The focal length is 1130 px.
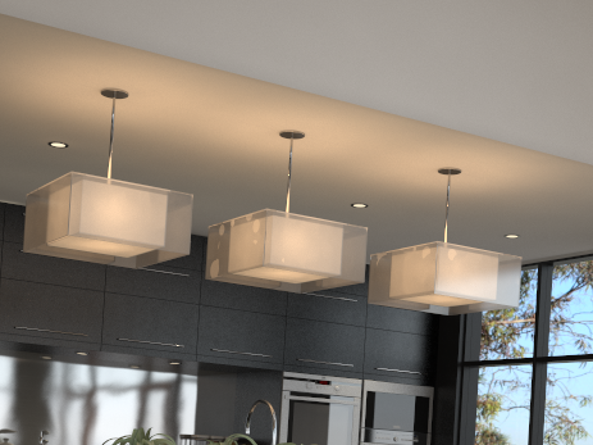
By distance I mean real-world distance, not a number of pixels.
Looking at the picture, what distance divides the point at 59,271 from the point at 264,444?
2050 mm

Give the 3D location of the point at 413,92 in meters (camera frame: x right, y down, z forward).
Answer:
(0.51, -0.55, 5.18)

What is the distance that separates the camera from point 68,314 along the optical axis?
740cm

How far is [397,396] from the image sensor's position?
8.75m

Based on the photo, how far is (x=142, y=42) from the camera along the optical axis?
4498 mm

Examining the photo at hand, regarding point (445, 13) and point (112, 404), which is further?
point (112, 404)

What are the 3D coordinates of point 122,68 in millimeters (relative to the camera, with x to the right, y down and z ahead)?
(-703, -607, 4714)

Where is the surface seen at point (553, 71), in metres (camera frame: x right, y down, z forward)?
(1.22, -0.70, 5.66)

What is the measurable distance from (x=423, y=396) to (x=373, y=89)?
14.2 ft

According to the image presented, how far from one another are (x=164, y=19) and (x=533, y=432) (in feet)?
15.4

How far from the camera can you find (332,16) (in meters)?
5.00

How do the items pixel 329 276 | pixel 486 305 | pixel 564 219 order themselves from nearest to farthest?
pixel 329 276 → pixel 486 305 → pixel 564 219

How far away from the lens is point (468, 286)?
18.3 feet

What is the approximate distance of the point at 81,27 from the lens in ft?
14.3

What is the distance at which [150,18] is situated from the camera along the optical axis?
14.9ft

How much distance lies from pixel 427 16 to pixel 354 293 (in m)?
3.67

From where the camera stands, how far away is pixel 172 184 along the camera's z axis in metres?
6.60

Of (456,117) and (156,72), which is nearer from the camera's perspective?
(156,72)

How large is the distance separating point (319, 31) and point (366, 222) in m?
2.52

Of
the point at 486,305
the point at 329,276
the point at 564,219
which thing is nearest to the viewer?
the point at 329,276

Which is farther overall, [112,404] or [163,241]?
[112,404]

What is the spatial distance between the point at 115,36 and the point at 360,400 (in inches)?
186

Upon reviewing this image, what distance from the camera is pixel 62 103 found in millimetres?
5209
